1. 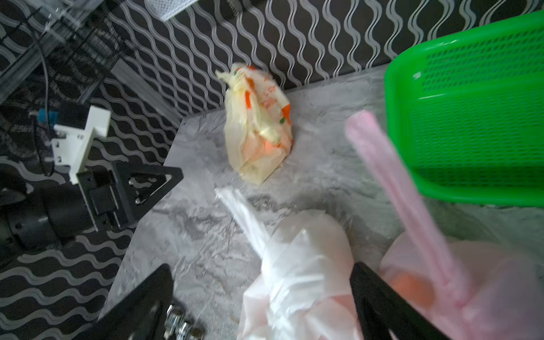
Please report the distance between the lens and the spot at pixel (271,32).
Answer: The camera is 0.487m from the spot at pixel (271,32).
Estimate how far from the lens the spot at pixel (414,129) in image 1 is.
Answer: Looks like 0.365m.
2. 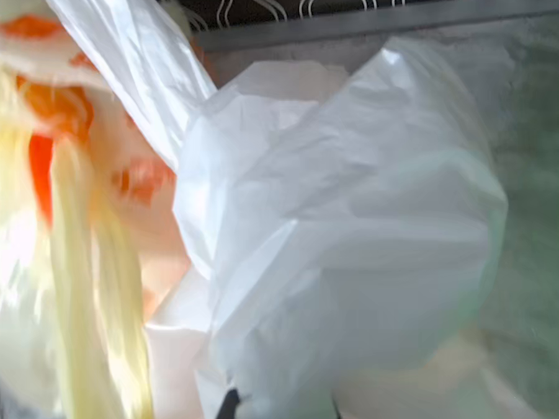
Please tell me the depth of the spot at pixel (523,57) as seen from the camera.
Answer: 0.298m.
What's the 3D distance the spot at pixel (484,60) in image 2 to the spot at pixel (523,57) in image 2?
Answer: I'd say 0.026m.
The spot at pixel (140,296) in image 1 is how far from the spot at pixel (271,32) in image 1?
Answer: Just about 0.558m.
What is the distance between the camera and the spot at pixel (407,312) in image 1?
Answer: Maybe 0.067m.
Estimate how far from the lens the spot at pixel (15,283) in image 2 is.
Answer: About 0.190m from the camera.
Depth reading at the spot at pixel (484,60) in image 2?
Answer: I'd say 0.304m.
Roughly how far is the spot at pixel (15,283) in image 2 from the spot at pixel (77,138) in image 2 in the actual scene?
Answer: About 0.068m, straight-line.
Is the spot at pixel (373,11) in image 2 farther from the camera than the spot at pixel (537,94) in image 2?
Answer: yes
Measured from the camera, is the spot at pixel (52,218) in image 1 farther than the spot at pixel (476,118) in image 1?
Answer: no
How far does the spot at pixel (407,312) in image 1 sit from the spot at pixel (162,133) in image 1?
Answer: Roughly 0.885m.
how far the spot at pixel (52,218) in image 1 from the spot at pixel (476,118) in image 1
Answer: 0.613m
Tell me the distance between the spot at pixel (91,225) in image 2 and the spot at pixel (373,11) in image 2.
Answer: That's roughly 0.287m.
